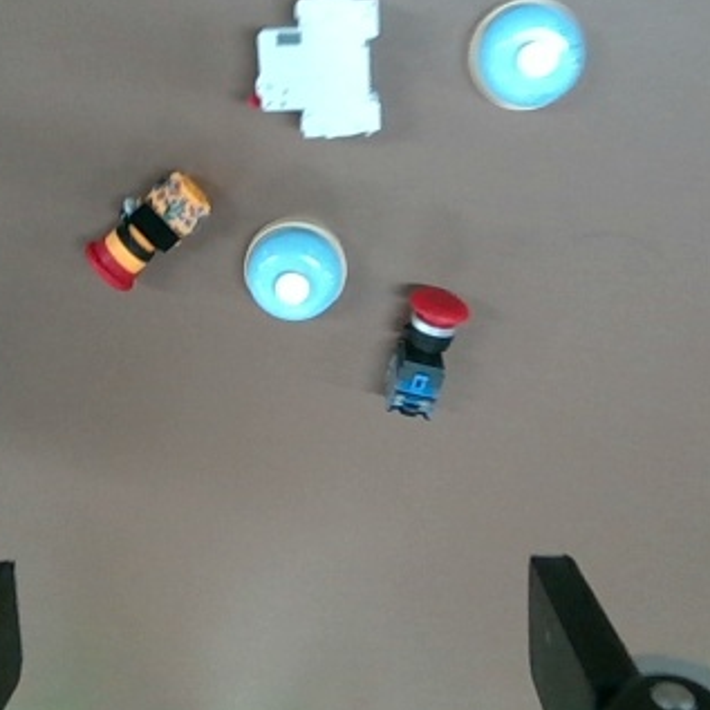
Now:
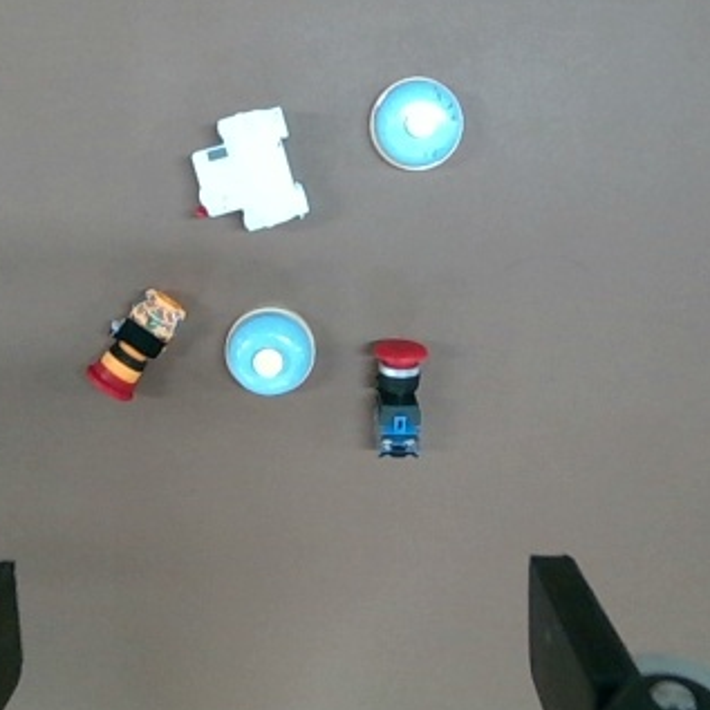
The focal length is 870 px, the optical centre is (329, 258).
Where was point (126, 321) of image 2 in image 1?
[142, 204]
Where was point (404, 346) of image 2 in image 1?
[443, 299]
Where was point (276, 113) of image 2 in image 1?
[370, 5]
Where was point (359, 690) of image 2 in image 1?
[304, 621]
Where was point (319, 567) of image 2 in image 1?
[292, 499]
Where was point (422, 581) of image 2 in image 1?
[396, 534]
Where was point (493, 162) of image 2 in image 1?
[600, 118]
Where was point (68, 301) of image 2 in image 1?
[79, 162]
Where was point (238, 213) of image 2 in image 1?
[296, 114]
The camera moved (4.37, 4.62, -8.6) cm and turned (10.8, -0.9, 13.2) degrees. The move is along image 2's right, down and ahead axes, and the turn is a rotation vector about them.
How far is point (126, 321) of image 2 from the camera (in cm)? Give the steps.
Match in image 1: (142, 204)
Lens distortion: small
Without the rotation = (142, 204) rotated by (-10.8, 0.9, -13.2) degrees = (166, 410)
Parallax in y = 410 - 321 = 89 px
Pixels from centre = 410 - 258 = 152 px
Depth = (focal length * move down - pixels from centre * move ahead) / parallax = (870 * 4.62 - 152 * (-8.6)) / 89 = (4019.4 - (-1307.2)) / 89 = 5326.6 / 89 = 59.8 cm
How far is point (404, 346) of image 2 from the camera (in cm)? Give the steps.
Match in image 1: (443, 299)
Lens distortion: small
Without the rotation = (443, 299) rotated by (-10.8, 0.9, -13.2) degrees = (485, 436)
Parallax in y = 436 - 346 = 90 px
Pixels from centre = 436 - 258 = 178 px
Depth = (focal length * move down - pixels from centre * move ahead) / parallax = (870 * 4.62 - 178 * (-8.6)) / 90 = (4019.4 - (-1530.8)) / 90 = 5550.2 / 90 = 61.7 cm
